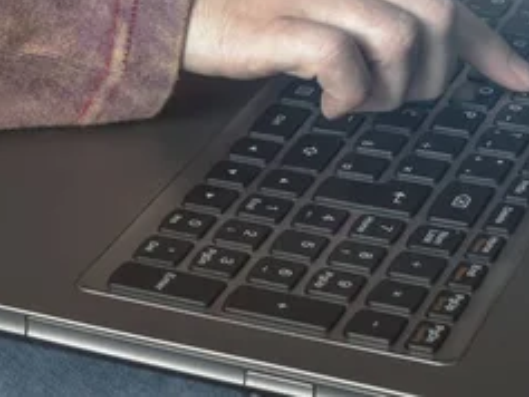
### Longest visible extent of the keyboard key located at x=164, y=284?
35 millimeters

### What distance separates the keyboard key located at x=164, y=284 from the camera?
820 millimeters

